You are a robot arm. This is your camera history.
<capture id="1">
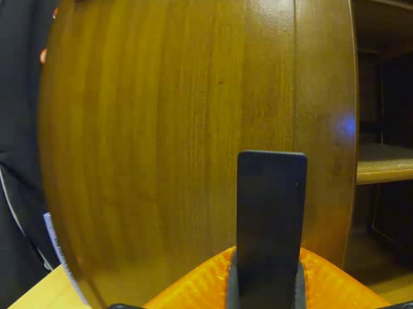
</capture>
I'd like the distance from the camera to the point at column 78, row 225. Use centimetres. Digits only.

22.0

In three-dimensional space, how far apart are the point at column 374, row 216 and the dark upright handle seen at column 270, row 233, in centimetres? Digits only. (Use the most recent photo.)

60.9

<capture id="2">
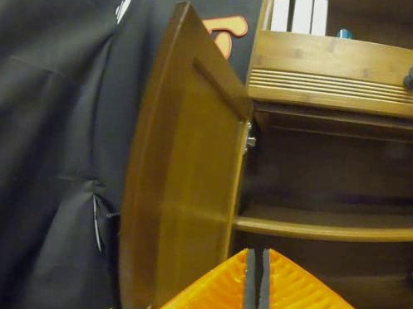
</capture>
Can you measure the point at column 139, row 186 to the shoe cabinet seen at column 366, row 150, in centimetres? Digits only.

68.9

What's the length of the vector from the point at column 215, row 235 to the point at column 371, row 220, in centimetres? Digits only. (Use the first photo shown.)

58.7

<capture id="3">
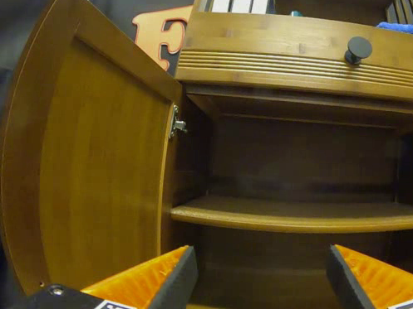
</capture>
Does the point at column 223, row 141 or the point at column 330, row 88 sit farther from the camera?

point at column 223, row 141

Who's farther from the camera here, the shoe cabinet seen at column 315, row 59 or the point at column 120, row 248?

shoe cabinet seen at column 315, row 59

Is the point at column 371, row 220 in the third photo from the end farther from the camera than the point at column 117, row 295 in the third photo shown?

Yes

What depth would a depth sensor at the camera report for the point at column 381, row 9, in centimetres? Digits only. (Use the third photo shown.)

67.4

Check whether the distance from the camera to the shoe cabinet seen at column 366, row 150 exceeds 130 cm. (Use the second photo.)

No

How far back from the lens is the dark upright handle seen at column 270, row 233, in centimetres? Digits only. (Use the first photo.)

10.3

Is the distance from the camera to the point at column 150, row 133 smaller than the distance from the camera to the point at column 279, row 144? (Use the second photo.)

Yes

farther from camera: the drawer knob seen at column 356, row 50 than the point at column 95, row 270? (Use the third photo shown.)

Yes

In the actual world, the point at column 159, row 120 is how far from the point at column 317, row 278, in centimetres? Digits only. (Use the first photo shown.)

13.3

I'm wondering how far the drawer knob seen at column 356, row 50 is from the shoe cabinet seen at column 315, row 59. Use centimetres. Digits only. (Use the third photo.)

6.7

